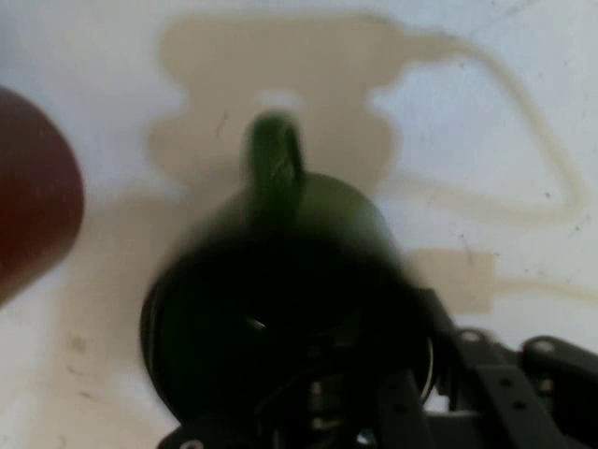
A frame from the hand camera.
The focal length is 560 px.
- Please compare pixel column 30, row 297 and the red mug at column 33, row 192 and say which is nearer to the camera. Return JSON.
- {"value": "red mug at column 33, row 192"}
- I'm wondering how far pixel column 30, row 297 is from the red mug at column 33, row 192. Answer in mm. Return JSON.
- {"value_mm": 82}
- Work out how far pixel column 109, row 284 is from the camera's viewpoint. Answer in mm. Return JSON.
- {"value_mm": 255}
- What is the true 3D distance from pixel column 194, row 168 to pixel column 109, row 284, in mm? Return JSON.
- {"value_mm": 67}
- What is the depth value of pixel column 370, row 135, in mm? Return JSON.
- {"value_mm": 235}
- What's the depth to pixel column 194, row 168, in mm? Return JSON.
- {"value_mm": 241}
